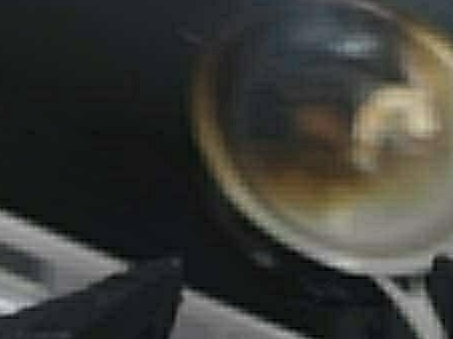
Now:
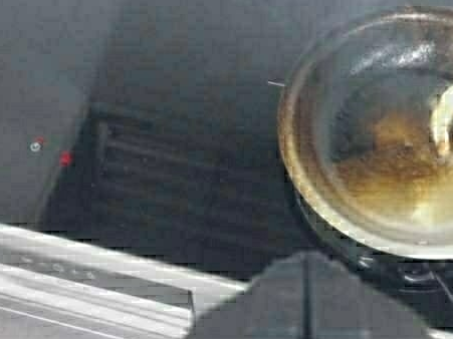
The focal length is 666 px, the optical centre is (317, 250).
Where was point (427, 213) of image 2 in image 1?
[345, 220]
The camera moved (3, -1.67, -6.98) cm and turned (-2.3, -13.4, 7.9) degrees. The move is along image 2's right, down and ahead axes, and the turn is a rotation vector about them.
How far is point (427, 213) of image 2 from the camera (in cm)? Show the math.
Match in image 1: (345, 220)
Lens distortion: small
With the camera's turn undone = (345, 220) rotated by (2.3, 13.4, -7.9) degrees = (499, 177)
Shift in x = 499 − 427 = 72 px
Pixels from centre = 499 − 317 = 182 px
Depth = (focal length × move right − pixels from centre × move ahead) / shift = (666 × 3 − 182 × (-6.98)) / 72 = (1998 − (-1270.36)) / 72 = 3268.36 / 72 = 45.4 cm
